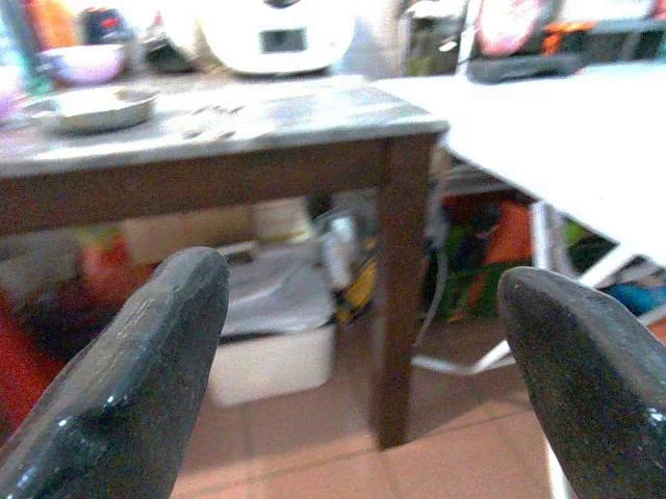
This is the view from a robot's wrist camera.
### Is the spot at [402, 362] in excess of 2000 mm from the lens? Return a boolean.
false

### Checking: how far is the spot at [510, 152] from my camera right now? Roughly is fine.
46 cm

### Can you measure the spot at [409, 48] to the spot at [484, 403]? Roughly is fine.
90 cm

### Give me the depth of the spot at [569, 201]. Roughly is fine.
39 cm

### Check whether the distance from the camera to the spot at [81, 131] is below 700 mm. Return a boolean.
true

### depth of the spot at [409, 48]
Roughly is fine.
107 cm

